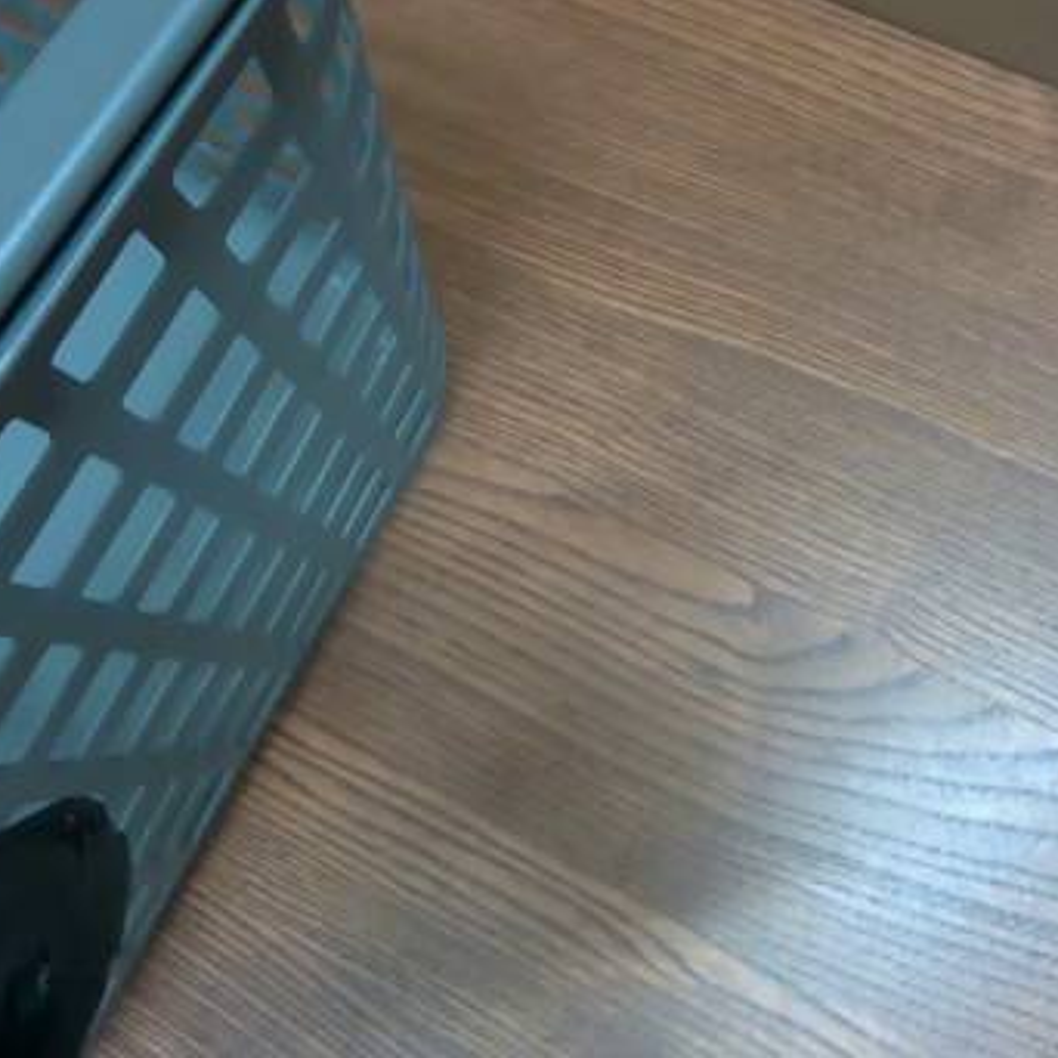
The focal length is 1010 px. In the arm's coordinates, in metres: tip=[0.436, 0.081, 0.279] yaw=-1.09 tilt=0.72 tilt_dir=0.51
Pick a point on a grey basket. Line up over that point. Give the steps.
Grey basket: pixel (20, 515)
Going straight down, the gripper lands at: (662, 799)
Error right in the image ≈ -0.103 m
Error up in the image ≈ 0.048 m
Image right, in the arm's axes = (cos(yaw), sin(yaw)) = (cos(-1.09), sin(-1.09)) = (0.462, -0.887)
Image up, in the arm's axes = (-sin(yaw), cos(yaw)) = (0.887, 0.462)
Move = error right · image right + error up · image up = -0.103 · (0.462, -0.887) + 0.048 · (0.887, 0.462) = (-0.005, 0.114) m
Goal = tip + move = (0.436, 0.081) + (-0.005, 0.114) = (0.431, 0.195) m
Distance to move = √((-0.005)² + 0.114²) = 0.114 m
Lined up before moving (within 0.02 m)? 0.114 ≥ 0.02, so no
